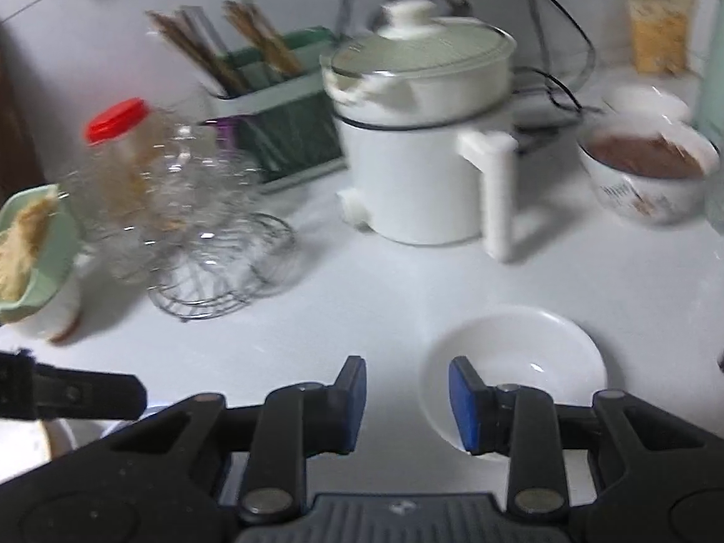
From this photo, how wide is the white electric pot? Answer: 148mm
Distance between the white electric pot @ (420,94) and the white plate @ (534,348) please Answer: 205mm
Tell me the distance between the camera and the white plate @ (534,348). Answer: 311mm
